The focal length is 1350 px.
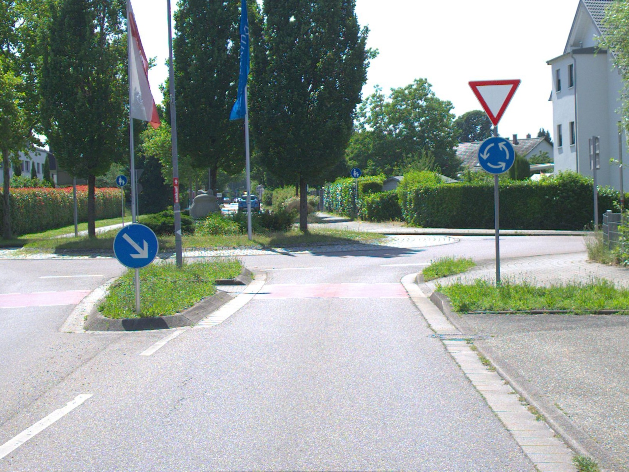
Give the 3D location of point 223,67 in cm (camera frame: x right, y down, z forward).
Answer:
(-329, -601, 4854)

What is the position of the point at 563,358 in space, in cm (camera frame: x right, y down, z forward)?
(248, 121, 1341)

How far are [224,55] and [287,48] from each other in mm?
7482

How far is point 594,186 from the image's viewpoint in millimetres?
57397

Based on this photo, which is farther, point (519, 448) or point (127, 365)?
point (127, 365)

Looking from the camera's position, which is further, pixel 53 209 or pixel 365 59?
pixel 53 209

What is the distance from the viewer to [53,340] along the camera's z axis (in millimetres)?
15959

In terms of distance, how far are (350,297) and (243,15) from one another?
90.4 ft

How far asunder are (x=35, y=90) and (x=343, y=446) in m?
46.6

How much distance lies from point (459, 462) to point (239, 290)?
1614 centimetres

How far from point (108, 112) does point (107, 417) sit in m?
33.6

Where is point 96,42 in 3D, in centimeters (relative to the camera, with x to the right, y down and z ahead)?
(-695, -614, 4291)

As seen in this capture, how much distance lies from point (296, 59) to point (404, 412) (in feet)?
106

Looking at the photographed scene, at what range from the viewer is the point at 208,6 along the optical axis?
48944 millimetres

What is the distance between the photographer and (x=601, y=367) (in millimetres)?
12605

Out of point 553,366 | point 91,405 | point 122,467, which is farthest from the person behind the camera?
point 553,366

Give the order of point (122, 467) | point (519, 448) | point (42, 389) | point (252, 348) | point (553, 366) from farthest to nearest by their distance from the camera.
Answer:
point (252, 348) → point (553, 366) → point (42, 389) → point (519, 448) → point (122, 467)

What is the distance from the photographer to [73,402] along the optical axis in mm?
10580

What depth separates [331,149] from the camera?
4231 cm

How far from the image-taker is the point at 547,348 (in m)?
14.4

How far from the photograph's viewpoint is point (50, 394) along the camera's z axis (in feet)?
36.5

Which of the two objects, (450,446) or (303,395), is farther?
(303,395)

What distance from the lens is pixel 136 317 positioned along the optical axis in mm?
17440
